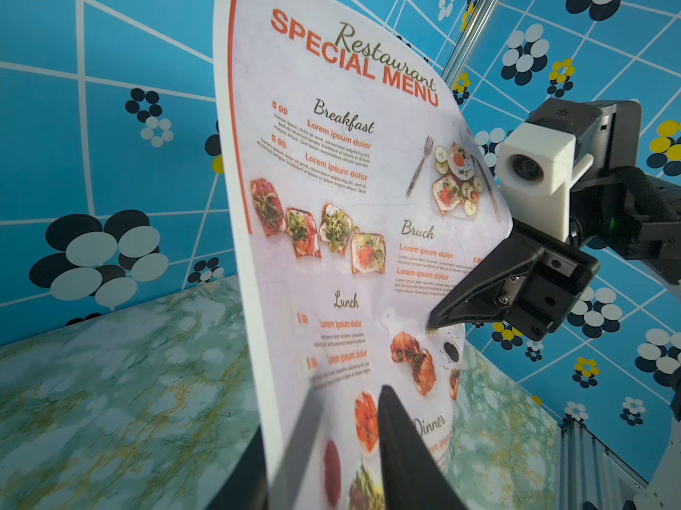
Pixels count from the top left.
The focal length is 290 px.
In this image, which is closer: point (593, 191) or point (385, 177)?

Point (385, 177), it seems.

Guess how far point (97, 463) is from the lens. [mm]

332 mm, roughly.

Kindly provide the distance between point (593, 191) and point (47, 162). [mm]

Best guess: 545 mm.

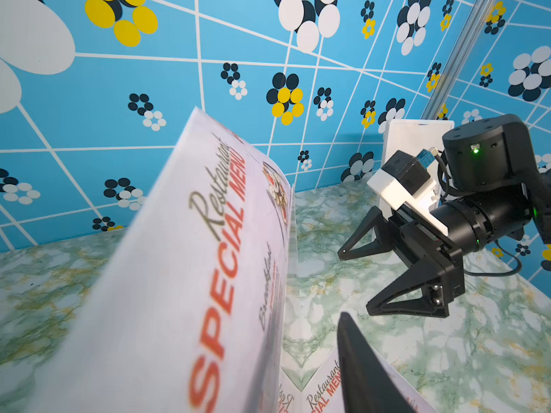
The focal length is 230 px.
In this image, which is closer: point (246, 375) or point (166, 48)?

Point (246, 375), it seems.

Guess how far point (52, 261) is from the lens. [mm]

477 mm, roughly.

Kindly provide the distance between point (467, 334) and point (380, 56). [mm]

Best guess: 631 mm.

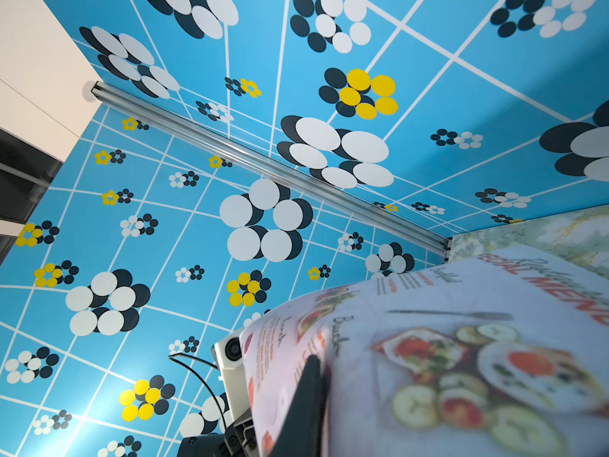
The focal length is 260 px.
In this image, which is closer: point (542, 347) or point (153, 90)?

Point (542, 347), it seems.

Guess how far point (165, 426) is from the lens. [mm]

560 mm, roughly.

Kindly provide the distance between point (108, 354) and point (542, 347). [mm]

Best guess: 711 mm.

